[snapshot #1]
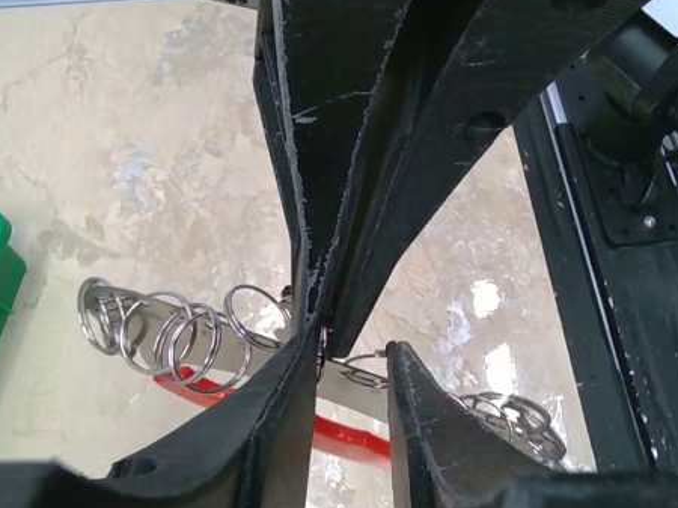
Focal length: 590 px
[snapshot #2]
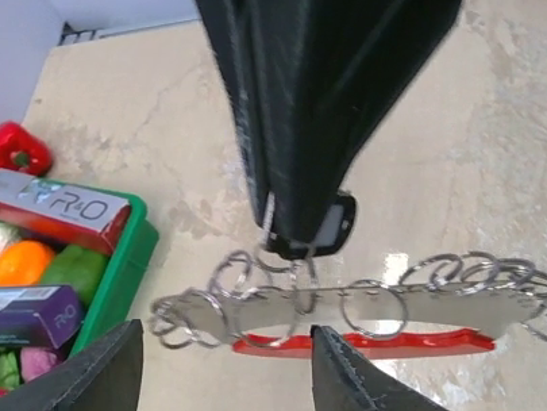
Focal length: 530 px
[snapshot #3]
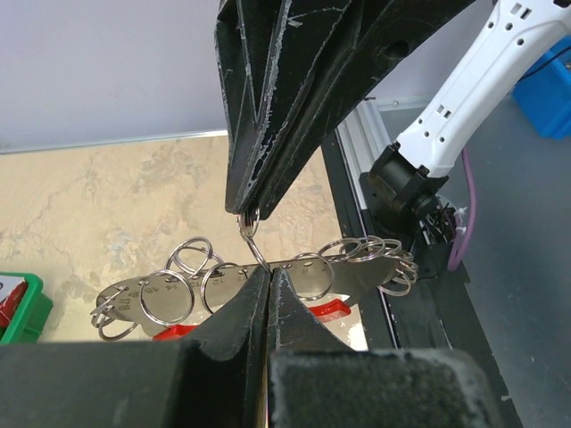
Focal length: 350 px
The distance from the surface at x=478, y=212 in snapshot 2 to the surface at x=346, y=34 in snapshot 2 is 15 inches.
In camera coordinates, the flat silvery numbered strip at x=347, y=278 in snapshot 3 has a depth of 7 inches.
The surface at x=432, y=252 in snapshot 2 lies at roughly 19 inches from the camera.
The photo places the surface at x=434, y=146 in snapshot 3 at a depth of 15 inches.
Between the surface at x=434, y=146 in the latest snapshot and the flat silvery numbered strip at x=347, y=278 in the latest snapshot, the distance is 11 inches.
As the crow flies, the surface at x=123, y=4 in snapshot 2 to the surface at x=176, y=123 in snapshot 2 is 10 inches.
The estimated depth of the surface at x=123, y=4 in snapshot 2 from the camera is 31 inches.
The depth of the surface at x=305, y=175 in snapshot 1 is 5 inches.
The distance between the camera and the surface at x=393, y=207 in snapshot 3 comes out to 17 inches.
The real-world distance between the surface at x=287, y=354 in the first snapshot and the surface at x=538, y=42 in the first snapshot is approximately 3 inches.
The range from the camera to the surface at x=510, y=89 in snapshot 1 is 4 inches.
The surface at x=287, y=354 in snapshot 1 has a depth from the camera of 5 inches.
